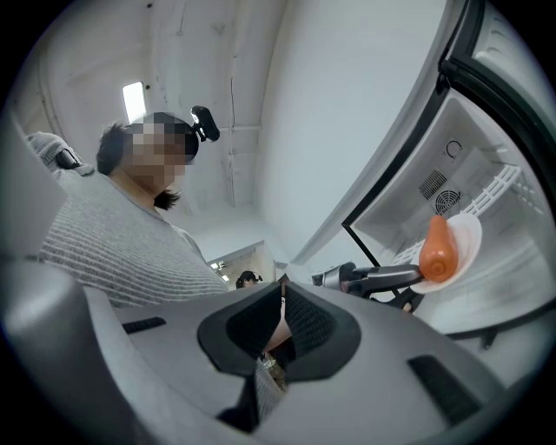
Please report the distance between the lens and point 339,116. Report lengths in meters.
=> 0.775 m
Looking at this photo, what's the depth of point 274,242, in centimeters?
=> 232.7 cm
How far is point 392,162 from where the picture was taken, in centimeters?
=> 19.3 cm
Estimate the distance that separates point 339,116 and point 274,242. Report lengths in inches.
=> 79.8 in
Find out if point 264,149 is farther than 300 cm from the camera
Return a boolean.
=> False
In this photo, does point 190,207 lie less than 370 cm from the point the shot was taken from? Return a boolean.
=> True
